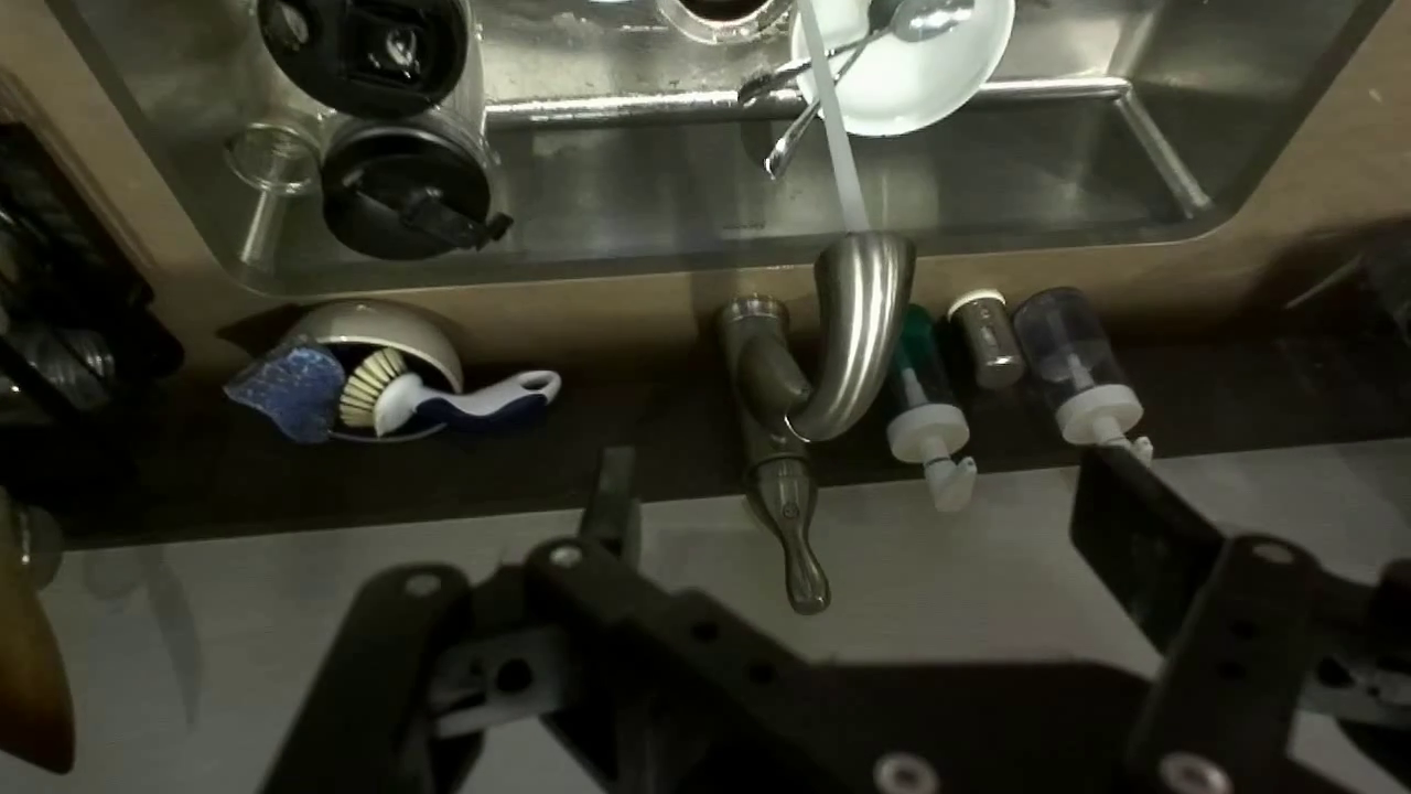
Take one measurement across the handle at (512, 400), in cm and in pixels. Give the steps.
Actual size: about 9.7 cm
Endpoints: (436, 421), (560, 388)
Size in pixels = sqrt((560 - 436)^2 + (421 - 388)^2) = 128 px
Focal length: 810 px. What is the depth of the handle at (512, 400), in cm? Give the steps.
Distance = focal length * actual size / size in pixels = 810 * 9.7 / 128 = 61.4 cm
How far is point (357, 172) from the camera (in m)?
0.480
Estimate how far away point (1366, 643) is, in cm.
11.1
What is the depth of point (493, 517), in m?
0.653
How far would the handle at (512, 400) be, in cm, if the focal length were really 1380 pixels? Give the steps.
Distance = focal length * actual size / size in pixels = 1380 * 9.7 / 128 = 104.6 cm
